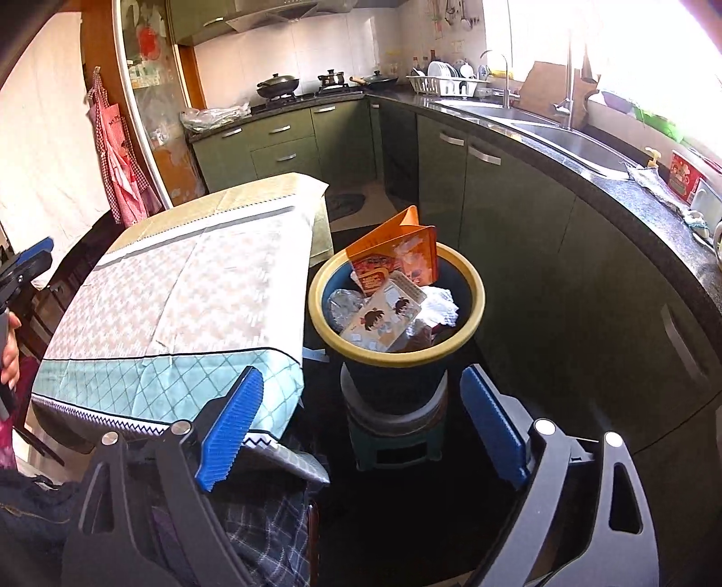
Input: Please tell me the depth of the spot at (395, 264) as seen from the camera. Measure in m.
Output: 0.34
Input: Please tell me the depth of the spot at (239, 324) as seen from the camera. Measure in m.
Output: 0.28
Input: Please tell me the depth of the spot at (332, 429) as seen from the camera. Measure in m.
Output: 0.84
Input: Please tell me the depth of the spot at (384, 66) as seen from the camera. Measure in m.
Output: 1.74
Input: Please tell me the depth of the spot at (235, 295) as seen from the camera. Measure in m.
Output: 0.32
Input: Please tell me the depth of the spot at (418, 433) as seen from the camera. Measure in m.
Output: 0.53
